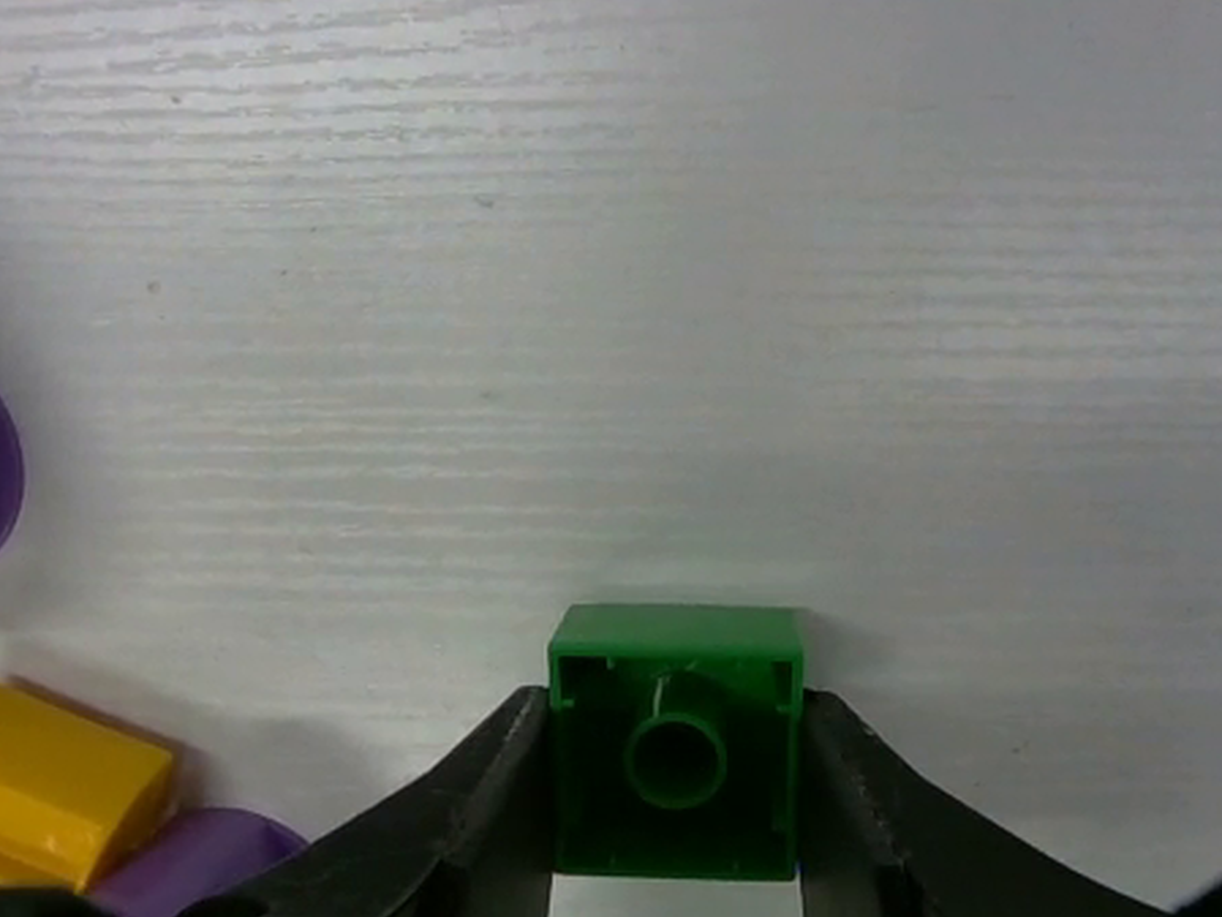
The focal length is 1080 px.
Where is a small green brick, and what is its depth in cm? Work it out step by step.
Pixel: (673, 697)
Edges: (676, 608), (676, 874)
Size in the image = 874 − 608 = 266 px
True size ≈ 3.5 cm
Depth = focal length × true size ÷ size in the image = 1080 × 3.5 ÷ 266 = 14.2 cm
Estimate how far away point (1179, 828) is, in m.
0.157
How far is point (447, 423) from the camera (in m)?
0.149
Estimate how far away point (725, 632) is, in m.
0.141
